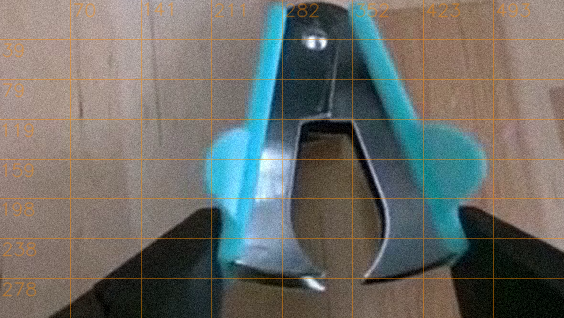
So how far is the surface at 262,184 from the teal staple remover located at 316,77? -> 0.022 m
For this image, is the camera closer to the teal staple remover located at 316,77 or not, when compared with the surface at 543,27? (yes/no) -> Yes
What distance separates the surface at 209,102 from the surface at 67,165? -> 0.030 m
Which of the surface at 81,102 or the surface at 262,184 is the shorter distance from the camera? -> The surface at 262,184
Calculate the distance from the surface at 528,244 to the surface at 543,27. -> 0.064 m
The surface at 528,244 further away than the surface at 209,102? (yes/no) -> No
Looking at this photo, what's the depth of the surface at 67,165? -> 0.120 m
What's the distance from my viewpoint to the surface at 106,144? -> 0.121 m
